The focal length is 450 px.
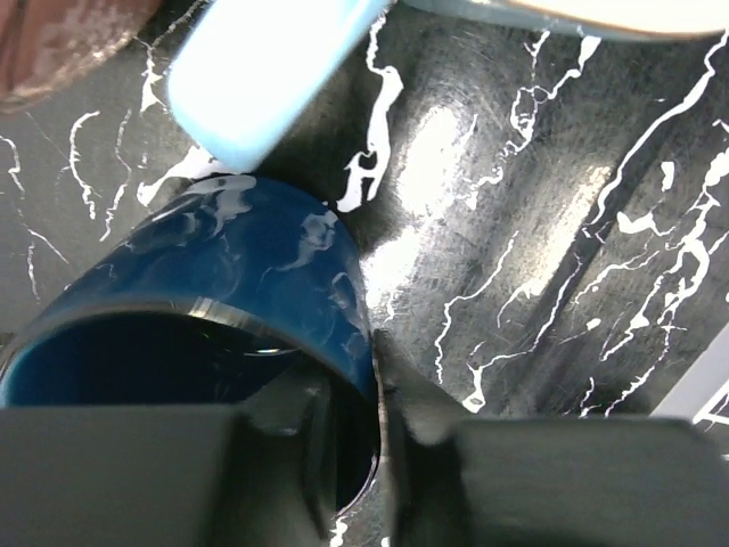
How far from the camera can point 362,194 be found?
0.539ft

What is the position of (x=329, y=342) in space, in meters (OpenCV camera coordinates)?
(-0.008, 0.014, 0.098)

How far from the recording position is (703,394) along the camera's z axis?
0.723 ft

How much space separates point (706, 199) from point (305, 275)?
0.161m

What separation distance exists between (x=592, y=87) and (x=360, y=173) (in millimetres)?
84

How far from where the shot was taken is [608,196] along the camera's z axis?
16.8cm

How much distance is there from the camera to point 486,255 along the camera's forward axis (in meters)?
0.179

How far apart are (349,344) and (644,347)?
0.167 m

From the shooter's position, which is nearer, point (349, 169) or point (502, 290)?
point (349, 169)

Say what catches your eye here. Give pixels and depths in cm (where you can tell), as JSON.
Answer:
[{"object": "salmon-terracotta cup", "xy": [58, 46]}, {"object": "dark blue cup", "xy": [238, 269], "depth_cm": 9.6}]

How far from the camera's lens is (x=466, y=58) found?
0.143m

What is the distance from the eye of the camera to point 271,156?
0.157m

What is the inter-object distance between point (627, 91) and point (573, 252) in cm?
6.1

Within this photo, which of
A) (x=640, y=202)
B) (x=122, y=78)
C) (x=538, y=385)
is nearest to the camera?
(x=122, y=78)

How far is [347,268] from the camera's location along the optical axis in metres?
0.134

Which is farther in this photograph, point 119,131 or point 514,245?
point 514,245

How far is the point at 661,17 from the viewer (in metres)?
0.138

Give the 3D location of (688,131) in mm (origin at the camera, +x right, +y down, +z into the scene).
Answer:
(115, -52, 156)
